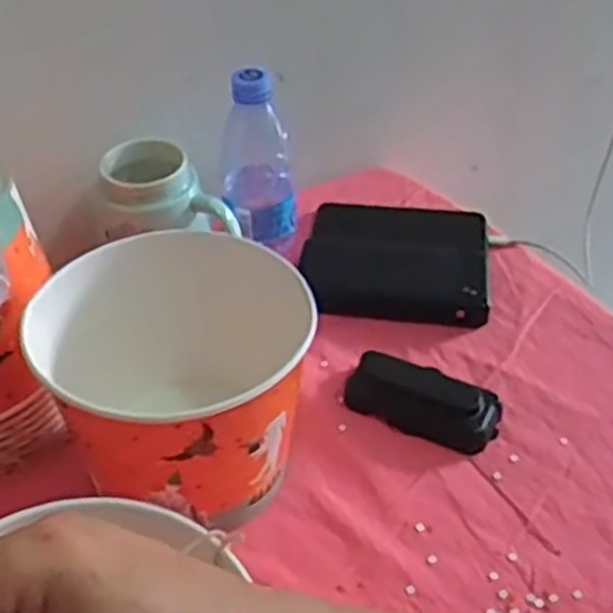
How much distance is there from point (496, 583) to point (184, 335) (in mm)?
259

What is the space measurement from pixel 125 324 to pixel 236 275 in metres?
0.085

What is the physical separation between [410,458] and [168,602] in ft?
1.124

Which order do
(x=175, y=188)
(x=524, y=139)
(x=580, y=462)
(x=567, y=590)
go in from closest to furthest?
(x=567, y=590) → (x=580, y=462) → (x=175, y=188) → (x=524, y=139)

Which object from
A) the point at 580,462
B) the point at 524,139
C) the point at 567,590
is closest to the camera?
the point at 567,590

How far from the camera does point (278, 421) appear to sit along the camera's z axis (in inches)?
20.51

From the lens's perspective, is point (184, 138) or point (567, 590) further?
point (184, 138)

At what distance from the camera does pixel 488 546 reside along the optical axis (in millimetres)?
547

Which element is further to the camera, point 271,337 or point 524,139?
point 524,139

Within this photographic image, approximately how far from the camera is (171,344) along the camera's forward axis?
23.73 inches

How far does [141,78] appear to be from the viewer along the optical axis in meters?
0.666

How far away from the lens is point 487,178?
996mm

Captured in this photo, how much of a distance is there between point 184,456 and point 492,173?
630 millimetres

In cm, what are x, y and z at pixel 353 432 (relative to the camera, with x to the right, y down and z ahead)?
(3.3, 8.9, 60.9)

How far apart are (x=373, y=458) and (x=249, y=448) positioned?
12.3 cm

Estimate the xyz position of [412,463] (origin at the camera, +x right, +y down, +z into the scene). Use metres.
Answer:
(0.073, 0.108, 0.595)

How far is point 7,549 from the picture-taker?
0.271 m

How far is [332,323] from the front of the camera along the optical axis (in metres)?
0.696

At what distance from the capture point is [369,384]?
2.074 feet

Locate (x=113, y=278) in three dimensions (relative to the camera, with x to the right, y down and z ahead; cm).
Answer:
(-12.6, -1.8, 56.2)

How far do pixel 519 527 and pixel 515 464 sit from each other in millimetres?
49

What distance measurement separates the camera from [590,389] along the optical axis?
64.6cm

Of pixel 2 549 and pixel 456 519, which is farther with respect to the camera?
pixel 456 519
